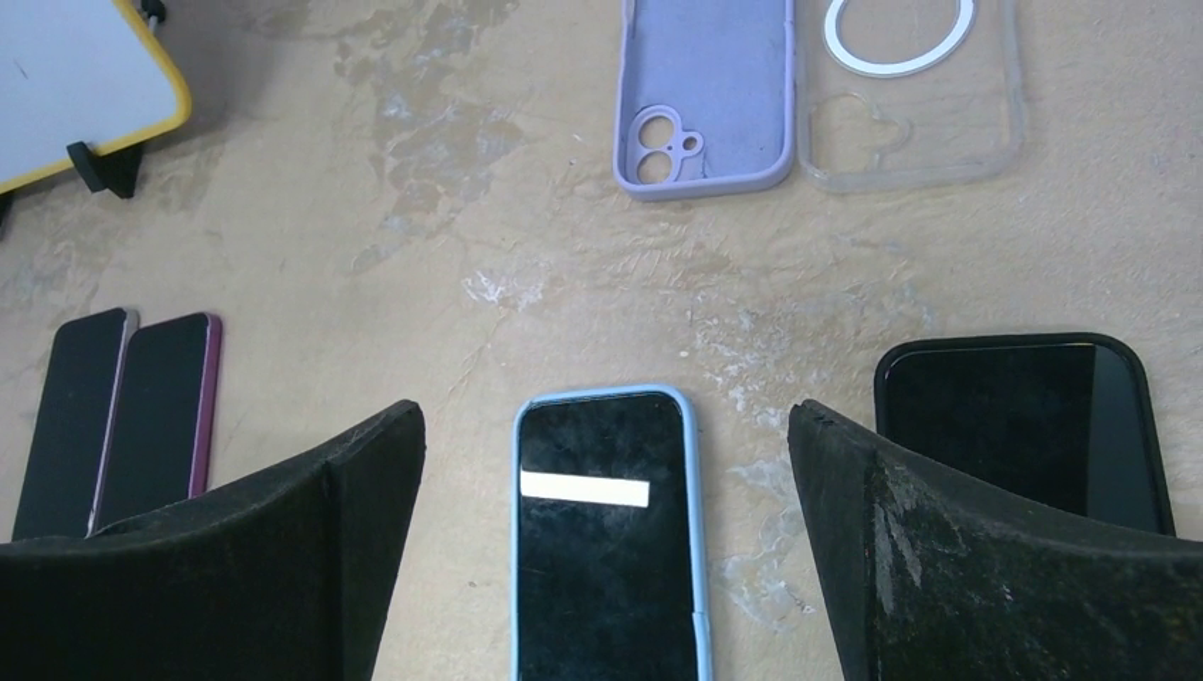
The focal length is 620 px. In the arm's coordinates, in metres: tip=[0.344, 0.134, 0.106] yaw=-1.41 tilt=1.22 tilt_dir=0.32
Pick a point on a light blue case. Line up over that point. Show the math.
Light blue case: at (708, 48)
Going straight down, the gripper lands at: (698, 455)
Error right in the image ≈ 0.012 m
Error up in the image ≈ 0.177 m
Image right, in the arm's axes = (cos(yaw), sin(yaw)) = (cos(-1.41), sin(-1.41)) = (0.160, -0.987)
Image up, in the arm's axes = (-sin(yaw), cos(yaw)) = (0.987, 0.160)
Move = error right · image right + error up · image up = 0.012 · (0.160, -0.987) + 0.177 · (0.987, 0.160) = (0.177, 0.016) m
Goal = tip + move = (0.344, 0.134) + (0.177, 0.016) = (0.521, 0.150) m
Length of the move = √(0.177² + 0.016²) = 0.178 m
Already lined up (within 0.02 m)? 0.178 ≥ 0.02, so no
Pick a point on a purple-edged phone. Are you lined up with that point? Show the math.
Purple-edged phone: at (156, 474)
Going straight down, the gripper lands at: (698, 455)
Error right in the image ≈ -0.298 m
Error up in the image ≈ 0.002 m
Image right, in the arm's axes = (cos(yaw), sin(yaw)) = (cos(-1.41), sin(-1.41)) = (0.160, -0.987)
Image up, in the arm's axes = (-sin(yaw), cos(yaw)) = (0.987, 0.160)
Move = error right · image right + error up · image up = -0.298 · (0.160, -0.987) + 0.002 · (0.987, 0.160) = (-0.046, 0.294) m
Goal = tip + move = (0.344, 0.134) + (-0.046, 0.294) = (0.298, 0.428) m
Length of the move = √((-0.046)² + 0.294²) = 0.298 m
Lined up (within 0.02 m)? 0.298 ≥ 0.02, so no
